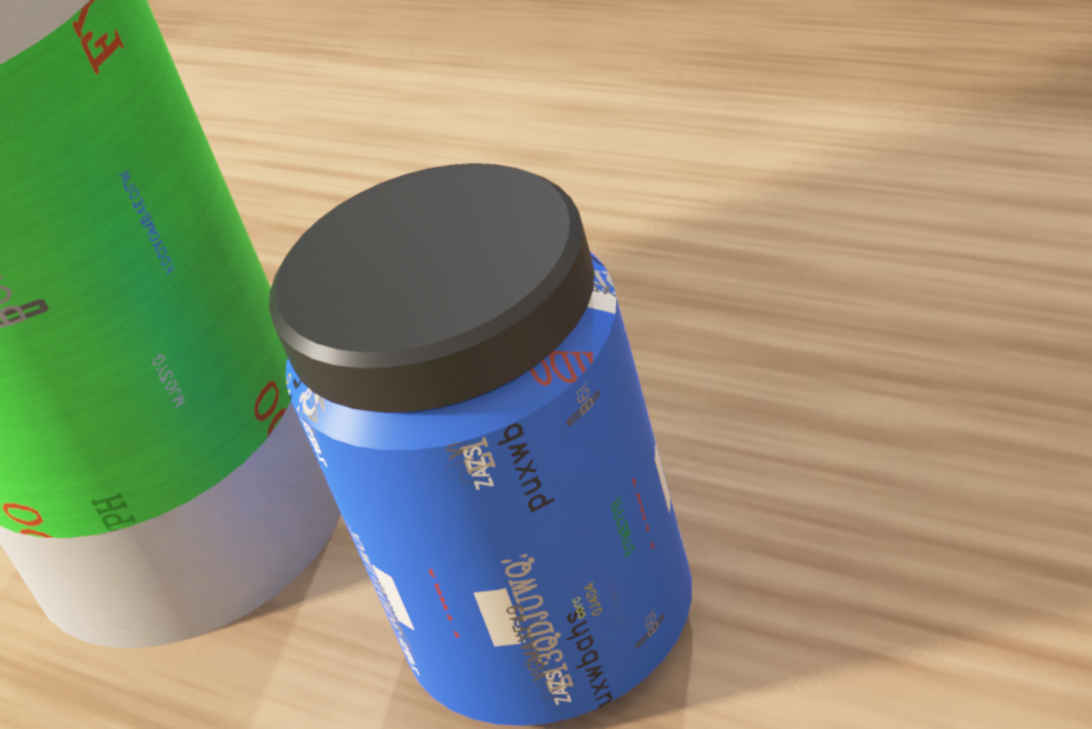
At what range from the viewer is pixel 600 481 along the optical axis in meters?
0.331

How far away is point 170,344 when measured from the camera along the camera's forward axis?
372mm

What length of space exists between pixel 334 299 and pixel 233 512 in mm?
102

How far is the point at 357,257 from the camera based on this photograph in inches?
12.90

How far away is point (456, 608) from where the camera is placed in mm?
340

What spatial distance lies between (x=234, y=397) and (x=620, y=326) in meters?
0.106

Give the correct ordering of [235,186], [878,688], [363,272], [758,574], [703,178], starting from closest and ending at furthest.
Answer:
1. [363,272]
2. [878,688]
3. [758,574]
4. [703,178]
5. [235,186]

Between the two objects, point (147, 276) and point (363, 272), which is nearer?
point (363, 272)

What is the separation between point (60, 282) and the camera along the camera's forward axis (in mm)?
351

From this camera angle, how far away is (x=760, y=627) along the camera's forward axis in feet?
1.232

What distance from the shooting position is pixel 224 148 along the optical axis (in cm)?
60.0

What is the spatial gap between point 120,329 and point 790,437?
0.165m

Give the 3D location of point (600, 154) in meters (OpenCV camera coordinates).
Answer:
(0.017, -0.067, 0.538)

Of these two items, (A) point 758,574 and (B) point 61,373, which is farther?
(A) point 758,574

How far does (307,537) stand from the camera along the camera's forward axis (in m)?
0.423

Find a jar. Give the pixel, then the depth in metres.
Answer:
[486,439], 0.311 metres

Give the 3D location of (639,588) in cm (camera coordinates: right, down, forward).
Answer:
(2.0, 4.7, 35.2)

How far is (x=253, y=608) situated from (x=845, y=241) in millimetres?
192
